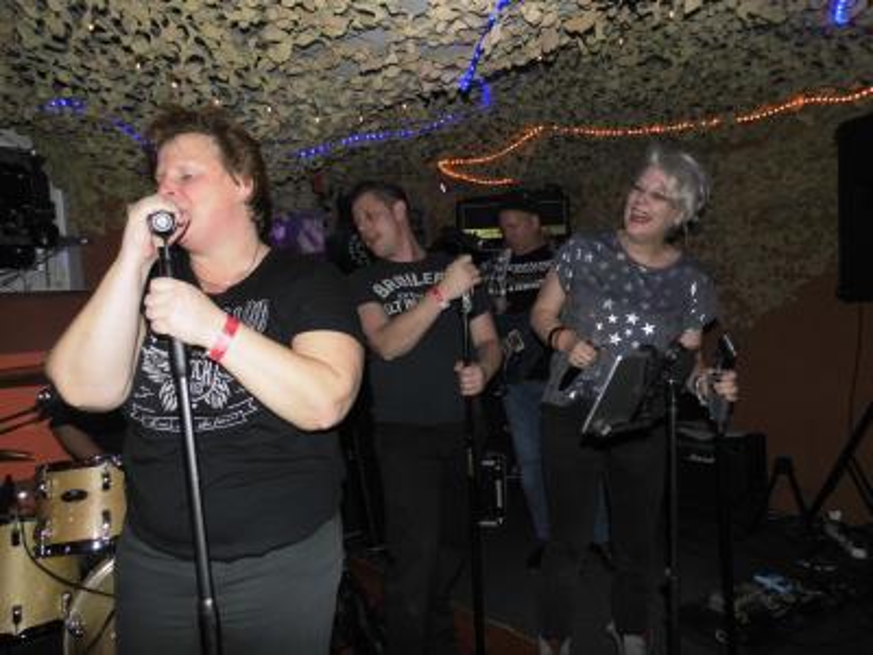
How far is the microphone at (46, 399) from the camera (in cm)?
210.0
